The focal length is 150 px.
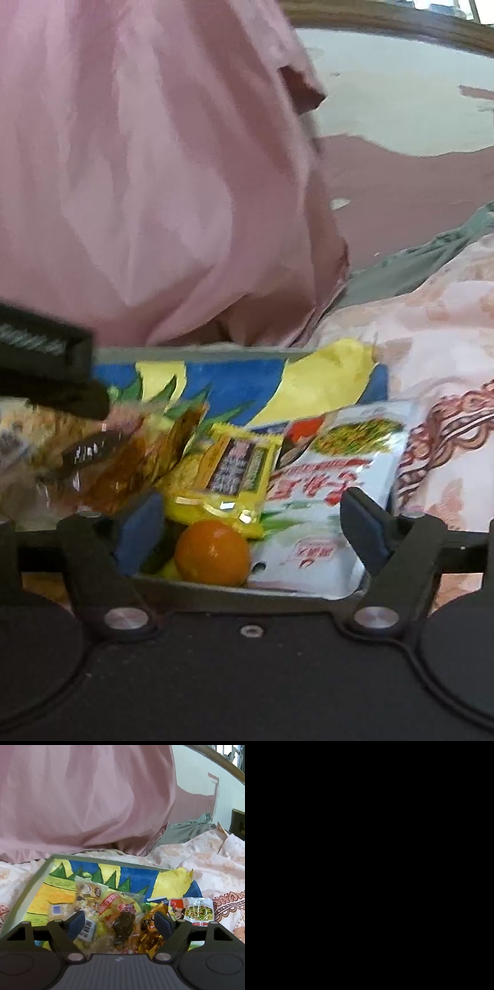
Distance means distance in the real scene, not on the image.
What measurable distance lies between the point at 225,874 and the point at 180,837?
0.945 ft

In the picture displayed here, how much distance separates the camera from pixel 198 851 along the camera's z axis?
0.466 metres

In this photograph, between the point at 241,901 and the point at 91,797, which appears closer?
the point at 241,901

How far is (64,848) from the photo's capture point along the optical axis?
0.488 meters

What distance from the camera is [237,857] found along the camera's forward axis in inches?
14.19

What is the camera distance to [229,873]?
1.081 feet

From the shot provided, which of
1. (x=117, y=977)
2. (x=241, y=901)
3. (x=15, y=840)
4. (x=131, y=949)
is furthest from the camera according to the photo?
(x=15, y=840)

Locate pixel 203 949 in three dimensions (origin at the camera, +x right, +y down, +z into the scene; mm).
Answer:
(39, 39, 57)

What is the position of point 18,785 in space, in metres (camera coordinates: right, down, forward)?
(-0.312, -0.256, 0.319)

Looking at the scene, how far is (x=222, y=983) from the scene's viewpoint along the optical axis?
3.3 centimetres

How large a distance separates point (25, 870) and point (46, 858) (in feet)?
0.385

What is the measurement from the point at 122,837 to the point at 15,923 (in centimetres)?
39.6

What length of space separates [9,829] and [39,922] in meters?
0.360

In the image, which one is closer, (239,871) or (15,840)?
(239,871)

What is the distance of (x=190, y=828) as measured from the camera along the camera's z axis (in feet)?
2.036

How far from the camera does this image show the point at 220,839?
1.487 feet

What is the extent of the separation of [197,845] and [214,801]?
1.344 feet

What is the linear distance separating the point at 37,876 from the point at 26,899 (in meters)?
0.061

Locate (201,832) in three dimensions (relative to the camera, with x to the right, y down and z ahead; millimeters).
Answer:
(333, -154, 560)

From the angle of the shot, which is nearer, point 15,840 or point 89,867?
point 89,867

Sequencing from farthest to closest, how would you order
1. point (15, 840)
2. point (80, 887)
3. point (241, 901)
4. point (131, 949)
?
1. point (15, 840)
2. point (241, 901)
3. point (80, 887)
4. point (131, 949)

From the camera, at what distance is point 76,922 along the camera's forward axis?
11.1 centimetres

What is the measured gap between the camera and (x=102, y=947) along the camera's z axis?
16.3 centimetres
